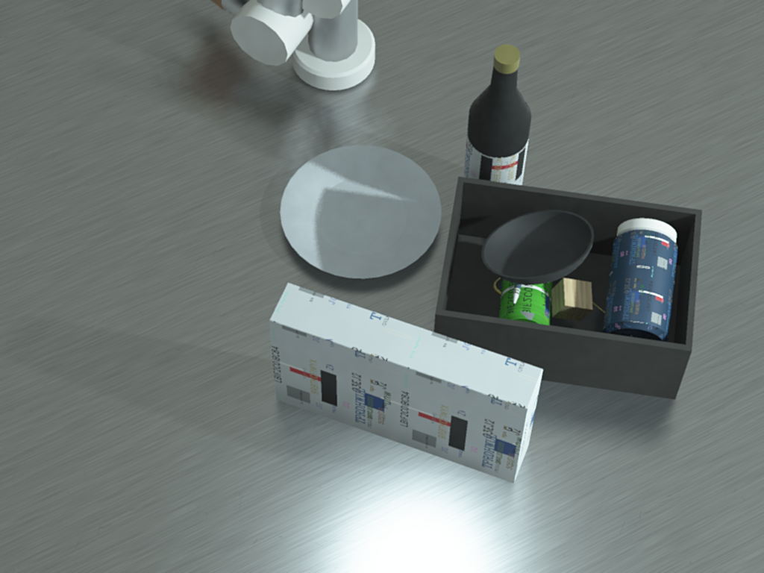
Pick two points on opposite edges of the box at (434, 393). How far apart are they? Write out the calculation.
Physical span ≈ 31.1 cm
Edges: (271, 338), (531, 427)
Span in pixels = √((531 − 271)² + (427 − 338)²) = 275 px
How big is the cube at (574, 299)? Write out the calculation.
Physical span ≈ 5.0 cm
Edges: (551, 296), (592, 302)
Span in pixels = √((592 − 551)² + (302 − 296)²) = 41 px
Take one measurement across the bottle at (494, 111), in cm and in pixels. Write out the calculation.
Physical span ≈ 7.3 cm
Edges: (470, 108), (530, 116)
Span in pixels = √((530 − 470)² + (116 − 108)²) = 61 px
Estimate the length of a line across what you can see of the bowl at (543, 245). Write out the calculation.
Physical span ≈ 13.5 cm
Edges: (483, 258), (593, 236)
Span in pixels = √((593 − 483)² + (258 − 236)²) = 112 px
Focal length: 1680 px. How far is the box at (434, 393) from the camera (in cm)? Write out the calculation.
Distance = focal length × physical span ÷ span in pixels = 1680 × 31.1 ÷ 275 = 190.0 cm
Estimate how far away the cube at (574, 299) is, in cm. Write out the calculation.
Distance = focal length × physical span ÷ span in pixels = 1680 × 5.0 ÷ 41 = 204.9 cm
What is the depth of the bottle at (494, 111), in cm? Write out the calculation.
Distance = focal length × physical span ÷ span in pixels = 1680 × 7.3 ÷ 61 = 201.0 cm
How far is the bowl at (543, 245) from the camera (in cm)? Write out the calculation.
Distance = focal length × physical span ÷ span in pixels = 1680 × 13.5 ÷ 112 = 202.5 cm
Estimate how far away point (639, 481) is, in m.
1.99
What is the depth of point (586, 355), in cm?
199.4
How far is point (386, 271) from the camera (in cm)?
212.0
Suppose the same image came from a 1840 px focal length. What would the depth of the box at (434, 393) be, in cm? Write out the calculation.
Distance = focal length × physical span ÷ span in pixels = 1840 × 31.1 ÷ 275 = 208.1 cm
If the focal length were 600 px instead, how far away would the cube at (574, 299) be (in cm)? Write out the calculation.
Distance = focal length × physical span ÷ span in pixels = 600 × 5.0 ÷ 41 = 73.2 cm
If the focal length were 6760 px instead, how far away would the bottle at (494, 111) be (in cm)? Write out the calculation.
Distance = focal length × physical span ÷ span in pixels = 6760 × 7.3 ÷ 61 = 809.0 cm
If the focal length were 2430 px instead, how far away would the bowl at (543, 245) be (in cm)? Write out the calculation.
Distance = focal length × physical span ÷ span in pixels = 2430 × 13.5 ÷ 112 = 292.9 cm
